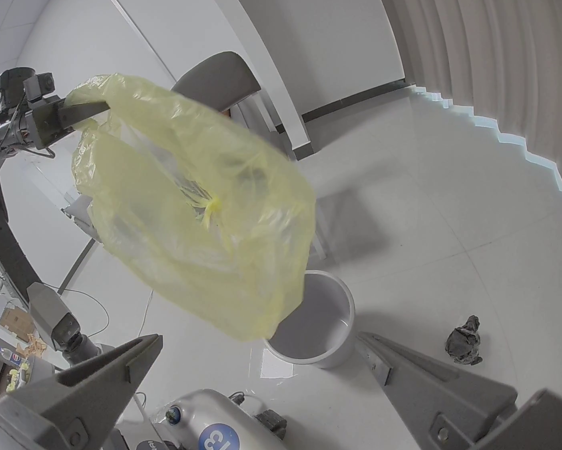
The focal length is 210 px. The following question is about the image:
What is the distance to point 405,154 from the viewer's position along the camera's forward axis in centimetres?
104.1

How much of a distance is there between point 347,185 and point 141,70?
221.1 centimetres

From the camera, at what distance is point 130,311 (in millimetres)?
1087

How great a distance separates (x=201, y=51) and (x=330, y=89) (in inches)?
48.55

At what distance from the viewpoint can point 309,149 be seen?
1.430 meters

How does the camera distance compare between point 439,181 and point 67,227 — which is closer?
point 439,181

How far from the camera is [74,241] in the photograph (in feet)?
7.804

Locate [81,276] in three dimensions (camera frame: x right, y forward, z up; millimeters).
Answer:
(-2720, 2013, -684)

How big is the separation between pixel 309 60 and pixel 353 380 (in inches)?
85.89

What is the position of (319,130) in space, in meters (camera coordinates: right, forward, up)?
(0.342, 1.706, 0.808)

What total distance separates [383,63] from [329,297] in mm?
2119

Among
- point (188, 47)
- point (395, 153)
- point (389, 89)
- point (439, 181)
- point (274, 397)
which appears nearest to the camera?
point (274, 397)

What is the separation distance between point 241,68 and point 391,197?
2.670ft

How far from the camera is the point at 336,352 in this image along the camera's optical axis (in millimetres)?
373

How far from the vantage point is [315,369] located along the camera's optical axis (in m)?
0.544

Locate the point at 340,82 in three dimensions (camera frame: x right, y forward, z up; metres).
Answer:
(0.580, 1.700, 1.319)

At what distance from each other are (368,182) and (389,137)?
482 millimetres

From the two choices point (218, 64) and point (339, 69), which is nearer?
point (218, 64)

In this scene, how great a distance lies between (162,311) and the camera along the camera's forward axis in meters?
0.978

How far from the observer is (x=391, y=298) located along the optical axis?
604 millimetres

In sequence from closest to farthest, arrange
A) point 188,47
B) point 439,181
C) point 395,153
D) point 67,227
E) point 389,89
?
point 439,181, point 395,153, point 188,47, point 389,89, point 67,227

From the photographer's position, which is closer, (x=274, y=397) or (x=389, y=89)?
(x=274, y=397)

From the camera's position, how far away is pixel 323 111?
190.6 centimetres
